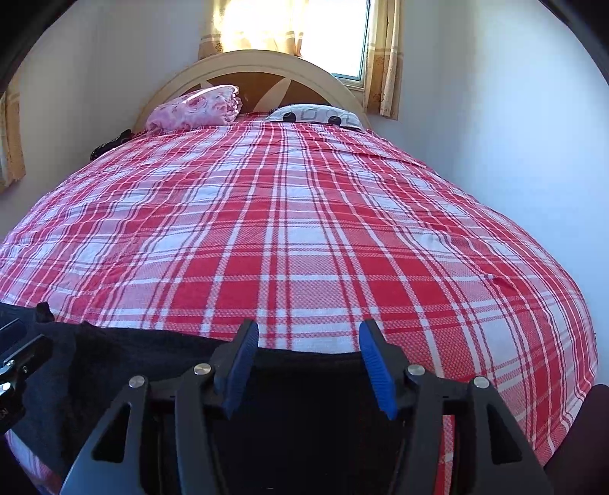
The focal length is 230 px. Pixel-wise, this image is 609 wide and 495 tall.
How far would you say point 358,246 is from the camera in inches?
10.25

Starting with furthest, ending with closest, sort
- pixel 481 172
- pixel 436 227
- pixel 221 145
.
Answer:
pixel 481 172 → pixel 221 145 → pixel 436 227

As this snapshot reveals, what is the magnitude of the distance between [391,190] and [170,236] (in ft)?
1.49

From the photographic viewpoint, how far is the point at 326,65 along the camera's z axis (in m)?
1.33

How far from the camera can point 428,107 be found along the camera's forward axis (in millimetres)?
1499

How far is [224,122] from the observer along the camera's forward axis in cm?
102.7

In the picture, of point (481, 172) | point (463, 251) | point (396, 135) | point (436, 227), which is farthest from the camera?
point (396, 135)

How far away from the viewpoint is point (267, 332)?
159 millimetres

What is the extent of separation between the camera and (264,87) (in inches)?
52.16

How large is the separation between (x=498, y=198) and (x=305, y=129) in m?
1.29

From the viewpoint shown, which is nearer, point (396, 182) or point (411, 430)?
point (411, 430)

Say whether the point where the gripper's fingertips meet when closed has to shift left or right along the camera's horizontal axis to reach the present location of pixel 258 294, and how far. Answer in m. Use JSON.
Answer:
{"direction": "left", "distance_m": 0.041}

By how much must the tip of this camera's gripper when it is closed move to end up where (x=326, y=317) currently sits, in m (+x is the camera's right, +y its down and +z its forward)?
(0.014, 0.005, 0.043)

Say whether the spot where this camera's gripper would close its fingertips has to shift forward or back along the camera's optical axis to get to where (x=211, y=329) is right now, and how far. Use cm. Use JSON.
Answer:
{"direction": "forward", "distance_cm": 2.7}

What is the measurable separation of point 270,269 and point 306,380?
11.4 centimetres

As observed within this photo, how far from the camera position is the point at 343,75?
140.2 cm

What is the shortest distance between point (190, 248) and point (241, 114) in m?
1.56

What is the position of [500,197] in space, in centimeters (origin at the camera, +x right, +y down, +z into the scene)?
(125.6, -41.9, 109.6)

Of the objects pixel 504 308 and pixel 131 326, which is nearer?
pixel 131 326

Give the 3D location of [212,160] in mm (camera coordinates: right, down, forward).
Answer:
(-253, -274, 554)

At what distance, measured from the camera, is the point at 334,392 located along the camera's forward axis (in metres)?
0.12

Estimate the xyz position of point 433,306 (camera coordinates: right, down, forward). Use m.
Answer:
(0.114, 0.040, 0.186)

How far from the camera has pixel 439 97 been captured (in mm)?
1431

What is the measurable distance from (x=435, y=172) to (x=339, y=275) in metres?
0.85

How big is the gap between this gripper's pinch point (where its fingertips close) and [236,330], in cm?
6.1

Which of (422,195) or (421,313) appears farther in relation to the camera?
(422,195)

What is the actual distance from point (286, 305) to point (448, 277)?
0.574 ft
